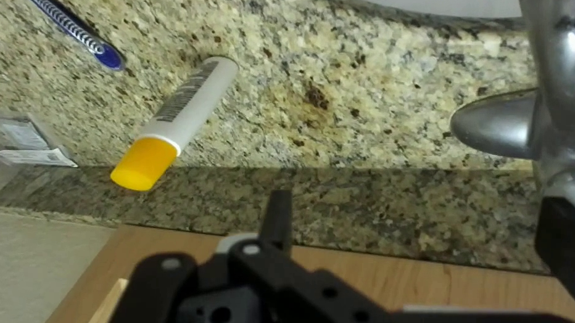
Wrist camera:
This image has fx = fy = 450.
**Longest side of the yellow-capped white tube @ (x=189, y=108) — how long? (in millimetres)**
Probably 117 mm.

**Tell me which of the razor @ (x=56, y=13) and the yellow-capped white tube @ (x=189, y=108) sits nearer to the lens.**
The yellow-capped white tube, I think.

